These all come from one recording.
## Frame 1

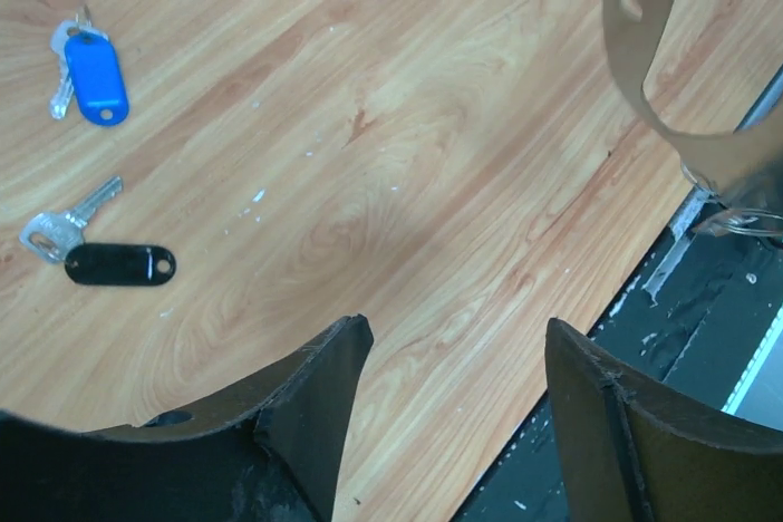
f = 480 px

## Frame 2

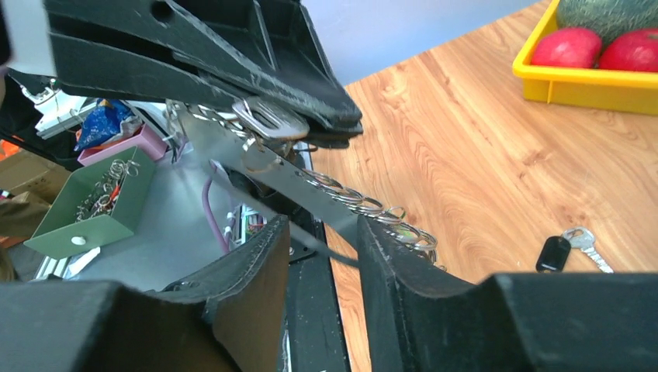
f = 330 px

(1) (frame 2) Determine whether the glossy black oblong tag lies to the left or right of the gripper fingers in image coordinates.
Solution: Right
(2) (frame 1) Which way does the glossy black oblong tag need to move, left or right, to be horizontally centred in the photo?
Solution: Right
